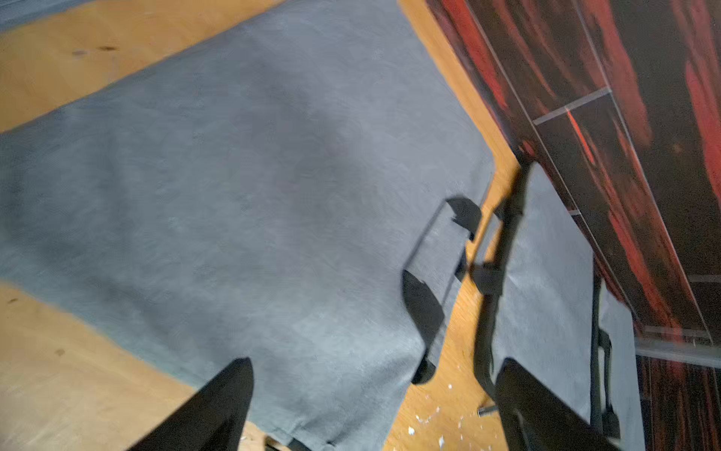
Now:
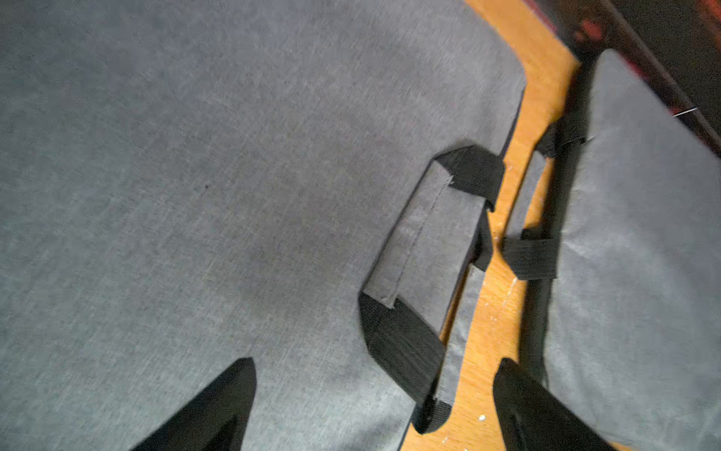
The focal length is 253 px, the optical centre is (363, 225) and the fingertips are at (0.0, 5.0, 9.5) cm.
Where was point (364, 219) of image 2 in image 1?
[409, 225]
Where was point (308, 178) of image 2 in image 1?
[383, 192]
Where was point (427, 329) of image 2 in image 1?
[437, 303]
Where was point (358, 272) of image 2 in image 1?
[403, 256]
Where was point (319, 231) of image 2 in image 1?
[386, 225]
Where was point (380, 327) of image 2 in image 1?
[414, 293]
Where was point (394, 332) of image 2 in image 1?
[421, 299]
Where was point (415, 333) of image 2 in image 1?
[431, 303]
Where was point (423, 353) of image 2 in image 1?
[434, 318]
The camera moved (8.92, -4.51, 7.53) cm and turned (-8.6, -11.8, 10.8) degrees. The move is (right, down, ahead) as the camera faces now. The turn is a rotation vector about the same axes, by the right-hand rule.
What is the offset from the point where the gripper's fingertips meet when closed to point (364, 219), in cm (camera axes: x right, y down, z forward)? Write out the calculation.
Same point in image 1: (409, 225)
Lens distortion: small
Without the rotation = (409, 225) rotated by (8.6, 11.8, -10.8) degrees = (462, 171)
Shift in x = 462 − 364 = 98 px
Pixels from centre = 462 − 363 = 99 px
Depth = (focal length × move right − pixels from centre × move ahead) / shift = (253 × 8.92 − 99 × 7.53) / 98 = (2256.76 − 745.47) / 98 = 1511.29 / 98 = 15.4 cm
Right of the camera = (x − centre x) × depth / focal length = (364 − 363) × 15.4 / 253 = 0.1 cm
Down from the camera = (y − centre y) × depth / focal length = (219 − 225) × 15.4 / 253 = -0.4 cm
From the fingertips = (right, down, depth) − fingertips = (0.1, -0.4, 15.4) − (0.0, 5.0, 9.5) = (0.1, -5.4, 5.9) cm
Between the fingers? no
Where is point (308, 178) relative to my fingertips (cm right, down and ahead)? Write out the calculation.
Same point in image 1: (383, 192)
Lens distortion: small
Without the rotation = (383, 192) rotated by (8.6, 11.8, -10.8) degrees = (428, 142)
Shift in x = 428 − 308 = 120 px
Pixels from centre = 428 − 363 = 65 px
Depth = (focal length × move right − pixels from centre × move ahead) / shift = (253 × 8.92 − 65 × 7.53) / 120 = (2256.76 − 489.45) / 120 = 1767.31 / 120 = 14.7 cm
Right of the camera ≈ -3.3 cm
Down from the camera ≈ -2.6 cm
From the fingertips = (right, down, depth) − fingertips = (-3.3, -2.6, 14.7) − (0.0, 5.0, 9.5) = (-3.3, -7.6, 5.2) cm
Between the fingers? no
